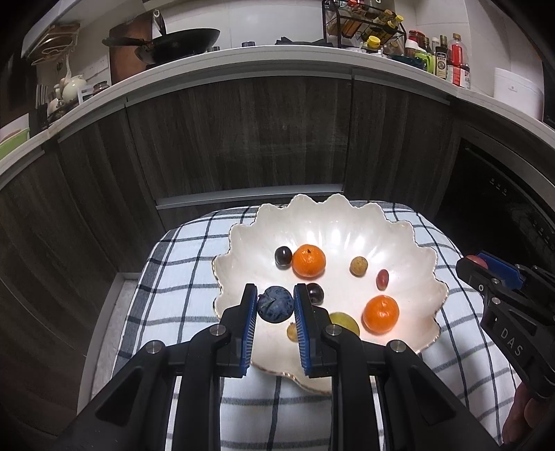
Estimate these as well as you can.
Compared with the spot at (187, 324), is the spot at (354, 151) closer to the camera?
No.
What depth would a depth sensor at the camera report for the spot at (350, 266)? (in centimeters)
29.1 centimeters.
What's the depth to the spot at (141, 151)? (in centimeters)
48.0 centimeters.
